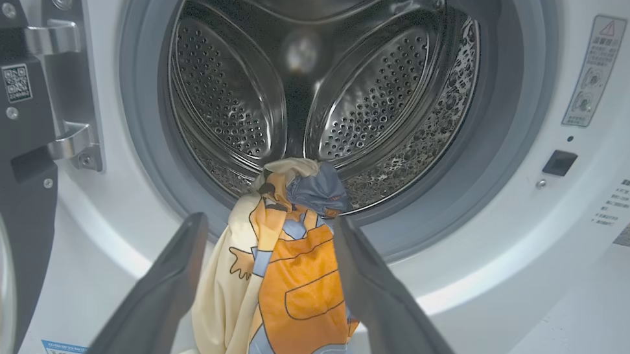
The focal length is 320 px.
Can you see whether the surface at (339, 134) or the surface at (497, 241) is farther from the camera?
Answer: The surface at (339, 134).
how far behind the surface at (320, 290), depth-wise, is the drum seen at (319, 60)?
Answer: Approx. 29.8 cm.
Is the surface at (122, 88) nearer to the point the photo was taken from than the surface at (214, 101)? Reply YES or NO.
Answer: YES.
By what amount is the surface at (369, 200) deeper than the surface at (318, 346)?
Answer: Approx. 11.9 cm.
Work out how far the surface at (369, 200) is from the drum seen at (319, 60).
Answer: Approx. 30.9 cm.
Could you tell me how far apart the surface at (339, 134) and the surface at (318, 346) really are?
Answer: Approx. 45.4 cm.
